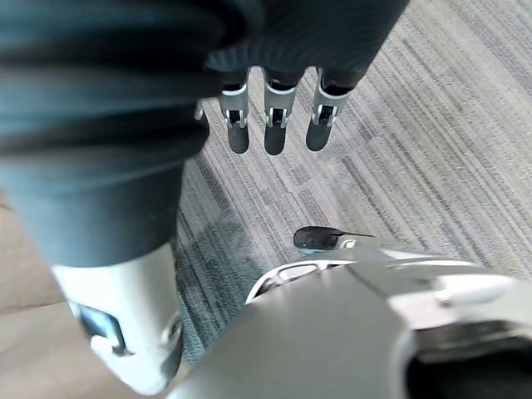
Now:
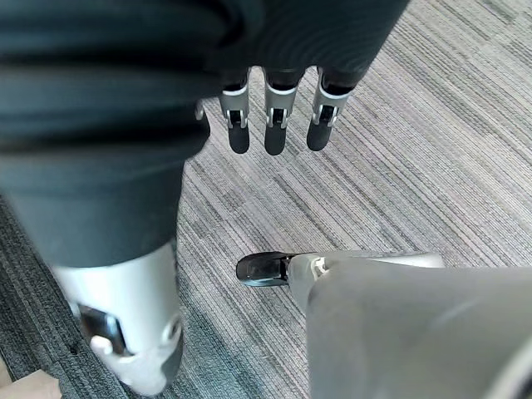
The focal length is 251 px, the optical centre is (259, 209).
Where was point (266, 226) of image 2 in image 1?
[327, 203]
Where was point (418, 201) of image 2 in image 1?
[488, 201]
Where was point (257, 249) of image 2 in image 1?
[315, 223]
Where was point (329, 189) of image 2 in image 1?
[396, 176]
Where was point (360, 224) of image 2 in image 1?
[421, 215]
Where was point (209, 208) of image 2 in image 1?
[278, 179]
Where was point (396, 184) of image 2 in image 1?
[469, 181]
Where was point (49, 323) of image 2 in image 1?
hidden
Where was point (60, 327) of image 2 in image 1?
hidden
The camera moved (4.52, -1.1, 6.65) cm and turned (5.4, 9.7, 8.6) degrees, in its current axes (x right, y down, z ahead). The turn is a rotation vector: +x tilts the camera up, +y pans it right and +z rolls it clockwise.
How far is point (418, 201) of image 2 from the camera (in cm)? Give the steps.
Same point in image 1: (488, 201)
Lens distortion: small
Without the rotation = (488, 201) rotated by (-5.4, -9.7, -8.6) degrees = (418, 197)
Disparity in y = 197 - 201 = -4 px, too small to triangulate
Depth: about 52.8 cm
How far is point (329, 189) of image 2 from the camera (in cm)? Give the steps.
Same point in image 1: (396, 176)
Lens distortion: small
Without the rotation = (396, 176) rotated by (-5.4, -9.7, -8.6) degrees = (340, 186)
Disparity in x = 340 - 329 = 11 px
Pixels from centre = 340 - 259 = 81 px
Depth = (focal length * move right - pixels from centre * move ahead) / disparity = (251 * 4.52 - 81 * 6.65) / 11 = (1134.52 - 538.65) / 11 = 595.87 / 11 = 54.2 cm
